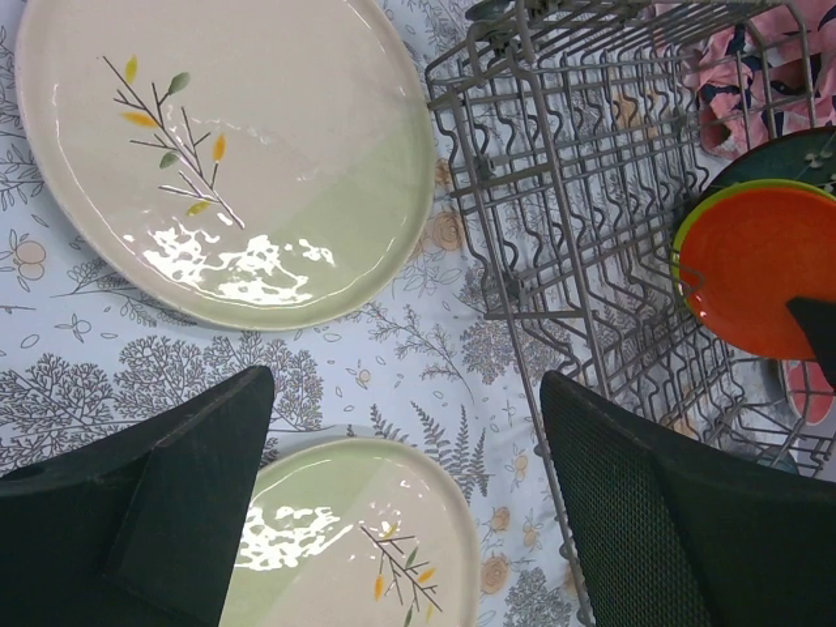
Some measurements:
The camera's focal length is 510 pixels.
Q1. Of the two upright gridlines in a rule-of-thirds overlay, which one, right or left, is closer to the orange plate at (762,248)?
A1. right

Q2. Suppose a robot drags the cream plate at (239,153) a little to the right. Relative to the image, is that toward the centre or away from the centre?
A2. toward the centre

